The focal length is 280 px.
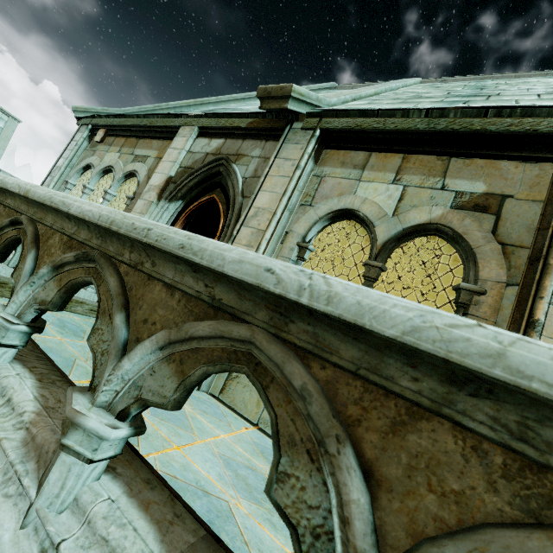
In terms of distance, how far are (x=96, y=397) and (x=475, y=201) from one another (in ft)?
12.0

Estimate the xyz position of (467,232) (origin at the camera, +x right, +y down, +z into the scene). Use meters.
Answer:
(2.00, -0.46, 2.89)

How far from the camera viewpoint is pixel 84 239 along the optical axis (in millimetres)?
1416

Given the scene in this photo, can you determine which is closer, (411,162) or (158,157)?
(411,162)

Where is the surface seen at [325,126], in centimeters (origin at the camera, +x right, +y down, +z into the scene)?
(70, -216, 398)

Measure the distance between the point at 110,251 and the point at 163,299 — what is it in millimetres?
426

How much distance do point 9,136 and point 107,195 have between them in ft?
96.7

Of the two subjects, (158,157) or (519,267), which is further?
(158,157)

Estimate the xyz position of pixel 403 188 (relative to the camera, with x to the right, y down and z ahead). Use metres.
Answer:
(1.54, -1.07, 3.37)

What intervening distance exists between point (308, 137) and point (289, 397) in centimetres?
410

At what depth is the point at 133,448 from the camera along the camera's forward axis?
1.48 m

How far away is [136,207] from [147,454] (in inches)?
179

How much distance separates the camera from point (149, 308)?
1116 mm

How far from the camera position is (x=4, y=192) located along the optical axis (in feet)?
6.77

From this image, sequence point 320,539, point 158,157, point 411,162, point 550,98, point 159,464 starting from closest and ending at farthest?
point 320,539 → point 159,464 → point 411,162 → point 550,98 → point 158,157

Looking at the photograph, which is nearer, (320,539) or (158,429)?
(320,539)

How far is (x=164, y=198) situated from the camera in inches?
197

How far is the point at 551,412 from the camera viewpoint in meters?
0.50

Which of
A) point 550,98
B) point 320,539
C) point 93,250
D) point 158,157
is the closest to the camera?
point 320,539

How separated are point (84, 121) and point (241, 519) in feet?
32.4

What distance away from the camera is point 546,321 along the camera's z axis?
2279 mm

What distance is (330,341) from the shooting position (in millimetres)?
746

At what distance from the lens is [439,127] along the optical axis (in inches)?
128
